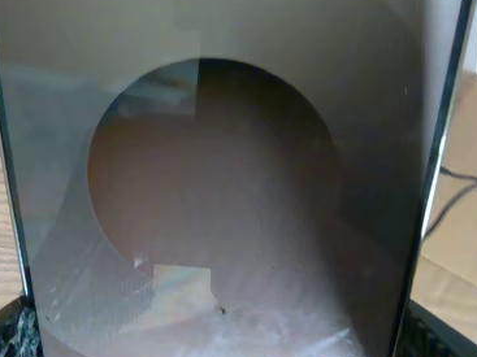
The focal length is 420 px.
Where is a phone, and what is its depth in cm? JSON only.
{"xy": [226, 69], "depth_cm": 7.6}
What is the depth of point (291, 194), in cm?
8.4
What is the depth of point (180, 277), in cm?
8.8
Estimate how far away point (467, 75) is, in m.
0.89
